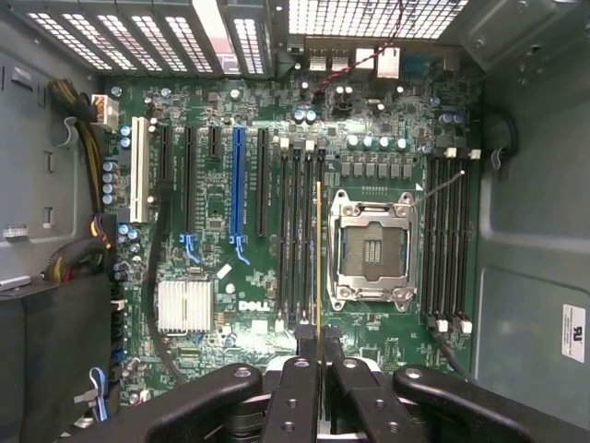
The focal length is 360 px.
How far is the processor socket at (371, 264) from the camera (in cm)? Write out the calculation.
Actual size ≈ 8.4 cm
Opposite edges: (370, 301), (373, 202)
Size in pixels = sqrt((373 - 370)^2 + (301 - 202)^2) = 99 px
Depth = focal length * actual size / size in pixels = 360 * 8.4 / 99 = 30.5 cm
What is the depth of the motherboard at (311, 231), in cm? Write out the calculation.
Actual size ≈ 30.4 cm
Opposite edges: (117, 241), (475, 224)
Size in pixels = sqrt((475 - 117)^2 + (241 - 224)^2) = 358 px
Depth = focal length * actual size / size in pixels = 360 * 30.4 / 358 = 30.6 cm
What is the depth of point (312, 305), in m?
0.311
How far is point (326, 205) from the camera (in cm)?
31.0
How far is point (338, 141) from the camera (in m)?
0.309
